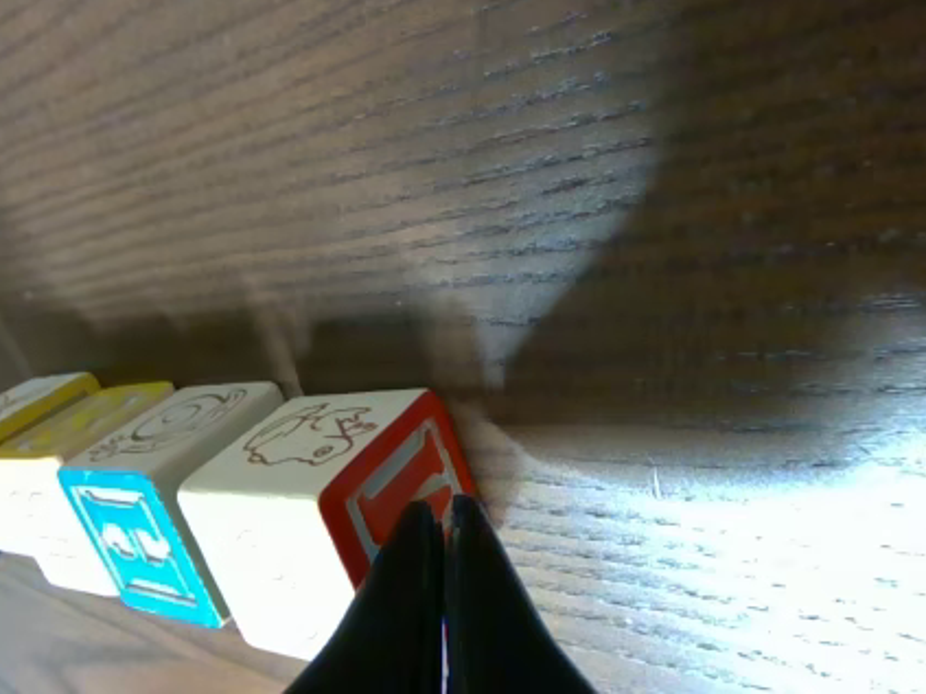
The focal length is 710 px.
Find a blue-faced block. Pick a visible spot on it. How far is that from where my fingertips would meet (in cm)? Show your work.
Where the fingertips would meet: pixel (427, 558), depth ≈ 9.5 cm
Blue-faced block: pixel (121, 478), depth ≈ 11.2 cm
Forward = object depth − fingertip depth = 11.2 − 9.5 = 1.7 cm
Right of the fingertips ≈ -4.8 cm
Down from the fingertips ≈ -0.6 cm
Straight-line distance = √(forward² + right² + down²) = √(1.7² + (-4.8)² + (-0.6)²) = 5.1 cm
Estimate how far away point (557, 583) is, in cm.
11.4
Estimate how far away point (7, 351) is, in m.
0.18
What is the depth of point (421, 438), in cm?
10.6
